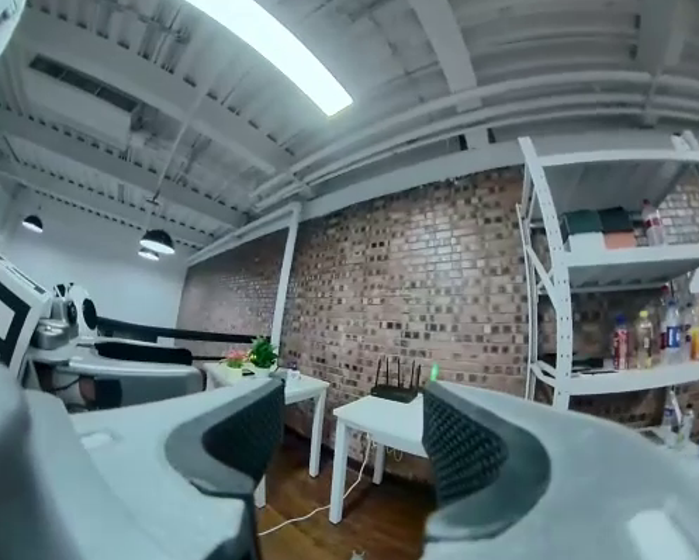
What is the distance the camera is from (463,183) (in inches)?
55.03

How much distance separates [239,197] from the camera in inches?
115.63

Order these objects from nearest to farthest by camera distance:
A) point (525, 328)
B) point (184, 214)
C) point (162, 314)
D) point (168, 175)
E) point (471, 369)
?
point (525, 328), point (471, 369), point (168, 175), point (184, 214), point (162, 314)

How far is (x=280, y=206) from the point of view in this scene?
276.9 cm

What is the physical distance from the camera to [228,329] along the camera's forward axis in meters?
2.964

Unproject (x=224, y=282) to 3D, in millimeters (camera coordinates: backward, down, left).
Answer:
(-3405, 46, 2187)

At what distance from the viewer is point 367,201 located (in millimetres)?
1902

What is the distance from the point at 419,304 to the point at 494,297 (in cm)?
49.0

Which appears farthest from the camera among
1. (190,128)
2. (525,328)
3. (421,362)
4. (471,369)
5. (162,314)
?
(162,314)

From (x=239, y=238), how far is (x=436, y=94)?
11.259ft

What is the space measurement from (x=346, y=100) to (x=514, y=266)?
1.392m

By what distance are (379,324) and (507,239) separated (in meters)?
1.068

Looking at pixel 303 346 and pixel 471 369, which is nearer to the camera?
pixel 471 369

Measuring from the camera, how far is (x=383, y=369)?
1472 mm

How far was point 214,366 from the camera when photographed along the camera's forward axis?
136.6 centimetres

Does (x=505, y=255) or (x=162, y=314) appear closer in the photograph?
(x=505, y=255)

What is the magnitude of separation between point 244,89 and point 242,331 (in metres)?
2.757

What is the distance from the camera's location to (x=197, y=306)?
13.350 ft

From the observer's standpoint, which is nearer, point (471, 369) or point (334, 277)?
point (471, 369)

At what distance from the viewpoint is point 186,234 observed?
408.3cm

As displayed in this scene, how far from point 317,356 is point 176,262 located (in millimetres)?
5577

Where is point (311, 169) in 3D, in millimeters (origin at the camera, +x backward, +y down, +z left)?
(-2149, -1213, 420)

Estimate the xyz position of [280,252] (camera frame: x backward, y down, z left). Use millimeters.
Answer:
(-2552, -339, 857)
